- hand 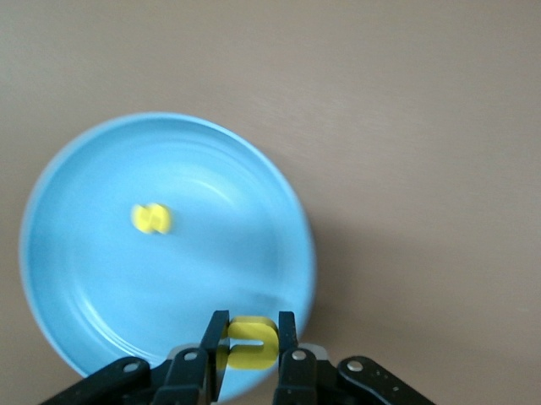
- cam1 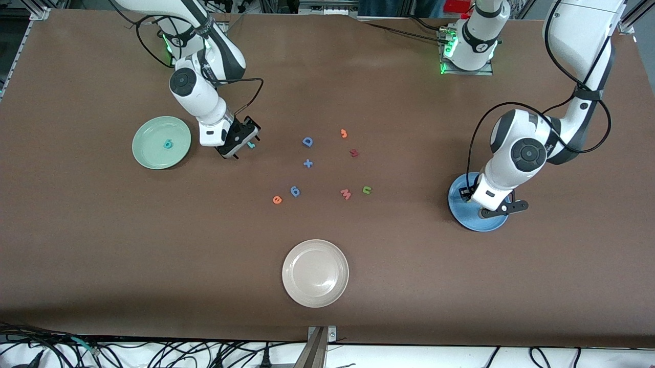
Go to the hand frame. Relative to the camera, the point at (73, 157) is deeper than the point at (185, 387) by 12.5cm.
